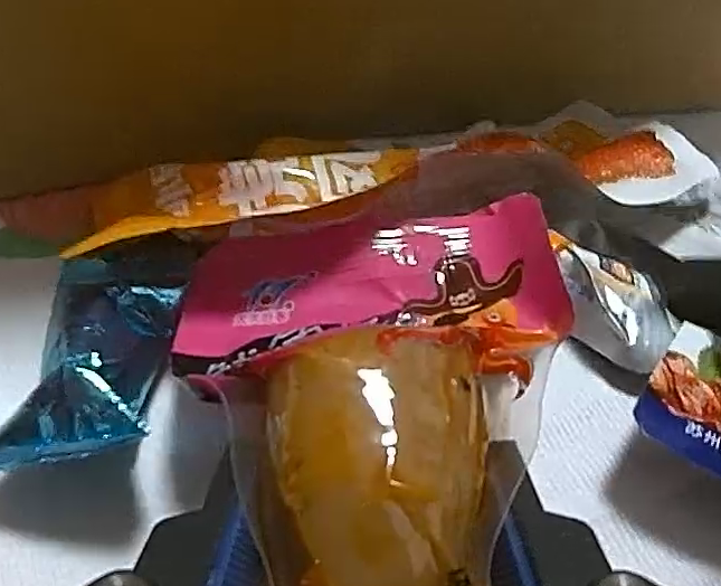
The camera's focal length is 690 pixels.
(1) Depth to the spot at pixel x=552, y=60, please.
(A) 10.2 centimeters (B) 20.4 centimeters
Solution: (B) 20.4 centimeters
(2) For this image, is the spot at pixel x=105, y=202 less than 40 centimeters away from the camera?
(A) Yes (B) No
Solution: (A) Yes
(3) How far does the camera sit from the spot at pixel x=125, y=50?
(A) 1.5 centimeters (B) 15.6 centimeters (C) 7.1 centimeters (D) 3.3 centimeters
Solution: (B) 15.6 centimeters
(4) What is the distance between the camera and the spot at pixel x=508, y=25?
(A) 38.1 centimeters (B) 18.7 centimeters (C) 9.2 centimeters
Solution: (B) 18.7 centimeters
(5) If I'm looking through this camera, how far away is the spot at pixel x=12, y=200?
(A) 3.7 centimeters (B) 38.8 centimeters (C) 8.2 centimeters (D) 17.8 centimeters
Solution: (D) 17.8 centimeters
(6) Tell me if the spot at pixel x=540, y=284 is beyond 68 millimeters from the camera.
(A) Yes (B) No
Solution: (A) Yes
